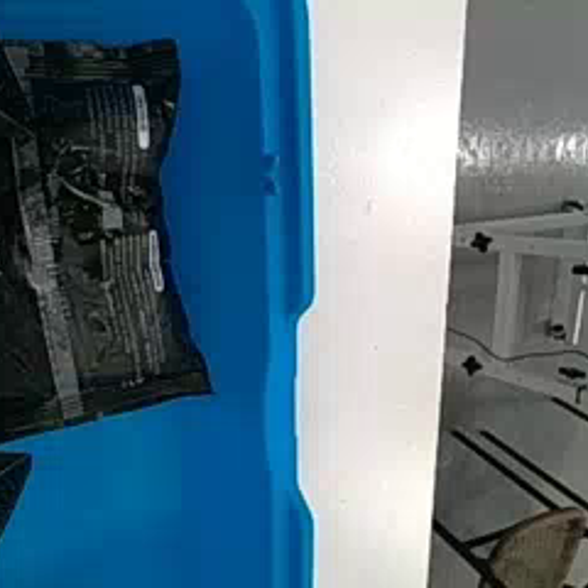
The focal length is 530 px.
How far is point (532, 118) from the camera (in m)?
1.712
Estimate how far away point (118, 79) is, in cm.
18.9
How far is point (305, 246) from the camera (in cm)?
18.5
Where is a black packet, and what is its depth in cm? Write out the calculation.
Pixel: (47, 197)
Endpoints: (45, 42), (82, 423)
Apparent size = sqrt((82 - 45)**2 + (423 - 42)**2) = 383 px
Physical size ~ 13.6 cm
Distance from the camera = focal length * physical size / apparent size = 530 * 13.6 / 383 = 18.8 cm
